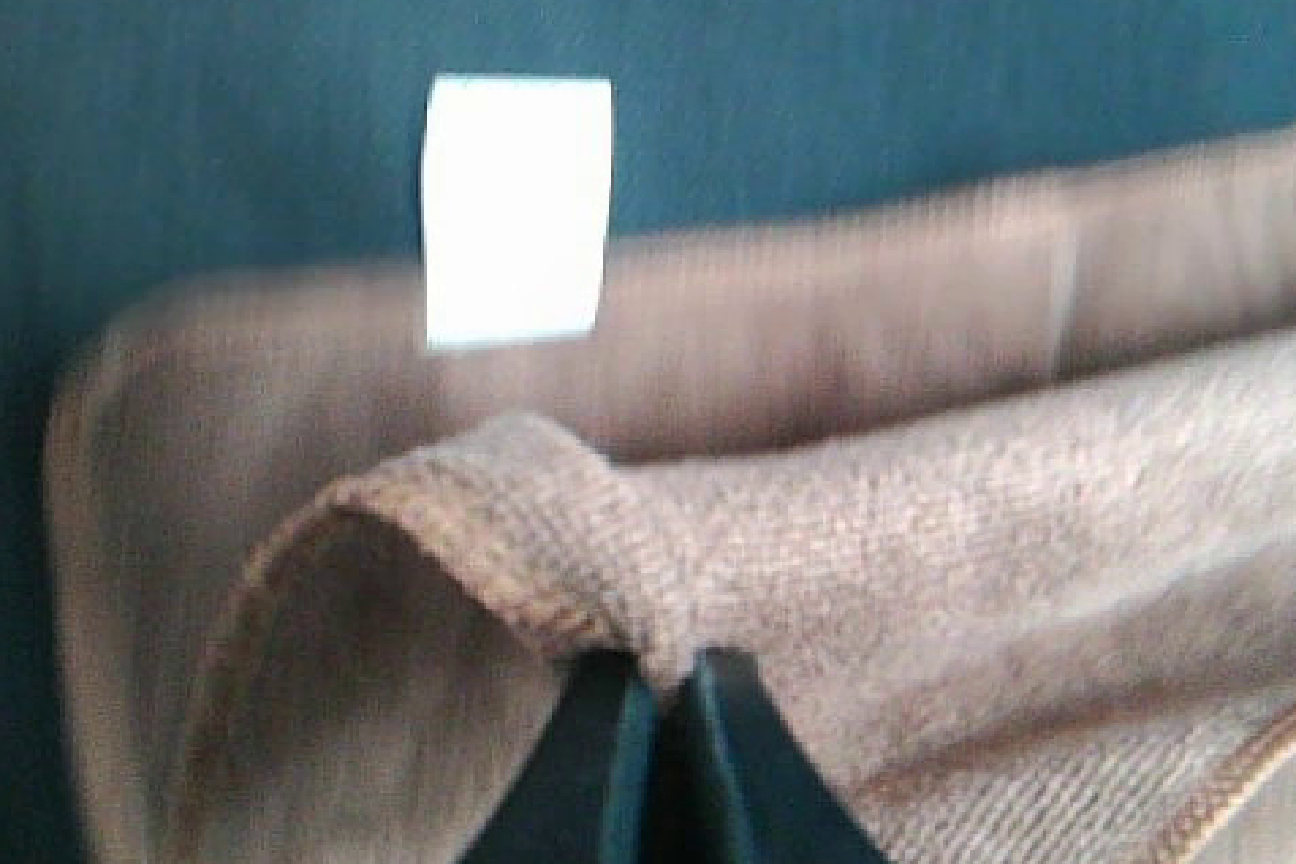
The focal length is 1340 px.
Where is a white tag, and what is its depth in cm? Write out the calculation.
Pixel: (517, 210)
Edges: (511, 343), (518, 76)
Size in pixels = sqrt((518 - 511)**2 + (343 - 76)**2) = 267 px
Physical size ~ 4.3 cm
Distance = focal length * physical size / size in pixels = 1340 * 4.3 / 267 = 21.6 cm
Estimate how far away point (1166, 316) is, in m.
0.256
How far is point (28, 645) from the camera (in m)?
0.170
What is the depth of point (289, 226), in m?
0.194
